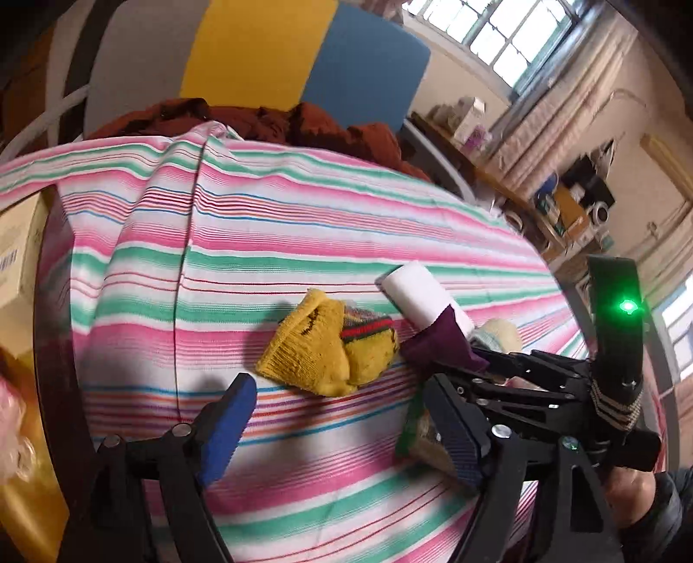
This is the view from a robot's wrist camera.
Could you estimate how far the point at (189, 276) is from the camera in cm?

about 16.0 cm

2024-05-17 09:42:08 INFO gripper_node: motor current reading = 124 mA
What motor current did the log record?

124 mA

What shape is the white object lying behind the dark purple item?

It looks like a rectangular block with rounded edges.

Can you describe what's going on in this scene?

A gripper is held over a table covered with a colorful striped cloth, where a bundled yellow knitted item and several other small objects are lying. A second black device with a glowing green light is on the right, with a hand near its lower end. Behind the table are a chair back with colored panels, a curtained window and a cluttered shelf.

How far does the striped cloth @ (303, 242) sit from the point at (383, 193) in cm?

about 17.5 cm

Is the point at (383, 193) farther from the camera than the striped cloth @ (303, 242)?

yes

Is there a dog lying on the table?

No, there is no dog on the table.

